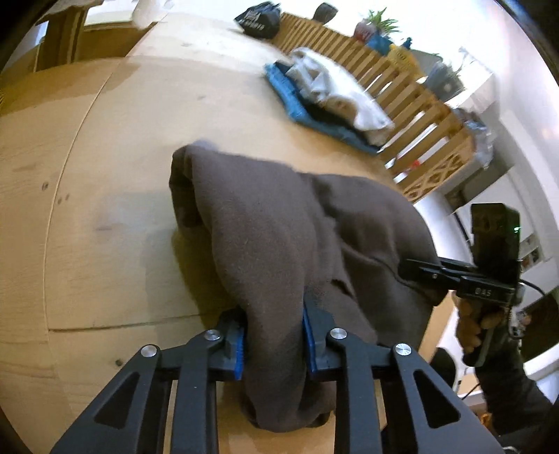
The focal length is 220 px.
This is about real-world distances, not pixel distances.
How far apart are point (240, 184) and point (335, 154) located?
322 millimetres

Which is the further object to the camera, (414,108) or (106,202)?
(414,108)

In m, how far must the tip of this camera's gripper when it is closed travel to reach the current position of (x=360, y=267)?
0.08

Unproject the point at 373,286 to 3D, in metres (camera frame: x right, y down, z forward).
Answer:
(0.081, 0.042, 0.166)

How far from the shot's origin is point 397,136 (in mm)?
468

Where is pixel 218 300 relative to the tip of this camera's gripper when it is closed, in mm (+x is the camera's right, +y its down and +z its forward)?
(-43, 13, 21)

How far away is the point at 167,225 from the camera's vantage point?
157 millimetres

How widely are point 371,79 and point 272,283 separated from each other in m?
0.68

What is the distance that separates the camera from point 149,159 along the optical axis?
0.17 metres

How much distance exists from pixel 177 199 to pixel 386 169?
546mm

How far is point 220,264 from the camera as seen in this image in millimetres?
94

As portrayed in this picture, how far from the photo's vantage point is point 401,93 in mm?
406

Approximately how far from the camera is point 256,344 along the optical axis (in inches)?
3.44

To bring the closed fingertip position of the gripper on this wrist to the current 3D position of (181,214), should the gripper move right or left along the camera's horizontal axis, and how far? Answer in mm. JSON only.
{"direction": "left", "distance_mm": 66}

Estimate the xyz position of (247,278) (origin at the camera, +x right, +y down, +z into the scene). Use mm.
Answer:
(-13, 19, 94)

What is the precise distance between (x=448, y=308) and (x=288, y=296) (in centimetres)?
46.4

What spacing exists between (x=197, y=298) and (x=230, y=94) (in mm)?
336

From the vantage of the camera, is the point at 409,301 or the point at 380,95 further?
the point at 380,95

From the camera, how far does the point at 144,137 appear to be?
182 millimetres

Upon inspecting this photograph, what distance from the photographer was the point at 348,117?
35.4cm

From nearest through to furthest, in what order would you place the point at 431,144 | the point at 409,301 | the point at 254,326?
the point at 254,326, the point at 409,301, the point at 431,144

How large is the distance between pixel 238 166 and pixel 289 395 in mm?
134

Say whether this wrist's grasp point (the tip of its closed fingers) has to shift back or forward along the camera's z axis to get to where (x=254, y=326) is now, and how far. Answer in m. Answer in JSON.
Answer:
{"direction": "back", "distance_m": 0.041}

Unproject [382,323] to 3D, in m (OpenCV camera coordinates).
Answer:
(0.094, 0.078, 0.164)

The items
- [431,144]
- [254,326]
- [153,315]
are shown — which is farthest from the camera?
[431,144]

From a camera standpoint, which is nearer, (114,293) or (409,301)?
(114,293)

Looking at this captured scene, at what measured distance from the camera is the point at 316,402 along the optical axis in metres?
0.10
